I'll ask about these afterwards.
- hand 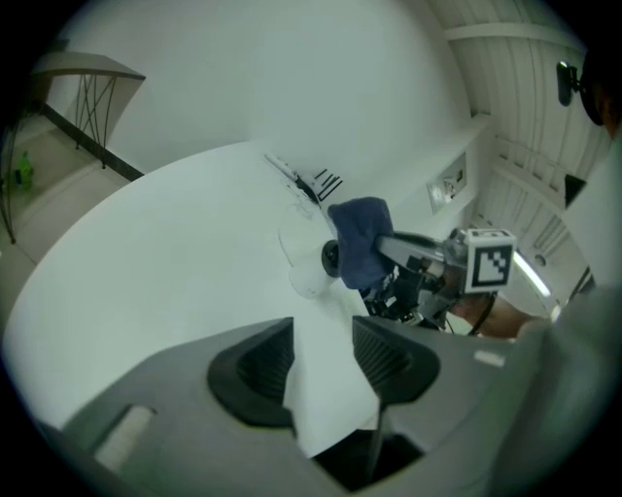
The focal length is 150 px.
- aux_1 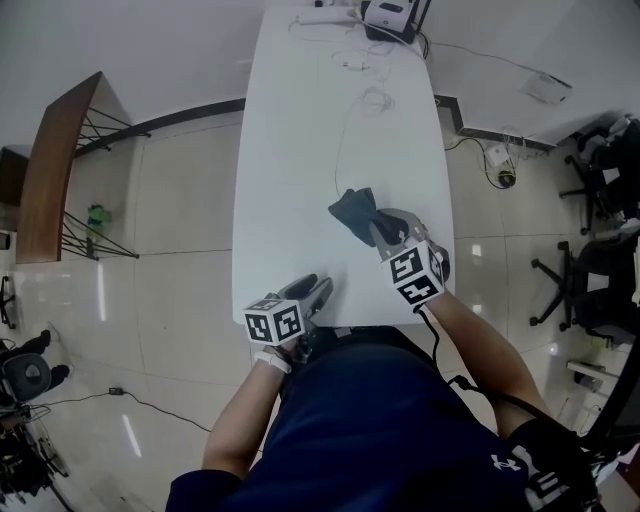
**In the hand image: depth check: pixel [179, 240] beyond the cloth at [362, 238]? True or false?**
False

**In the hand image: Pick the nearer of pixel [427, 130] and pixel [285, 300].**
Pixel [285, 300]

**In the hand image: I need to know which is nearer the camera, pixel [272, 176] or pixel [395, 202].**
Pixel [272, 176]

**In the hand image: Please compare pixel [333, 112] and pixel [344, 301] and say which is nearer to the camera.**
Pixel [344, 301]

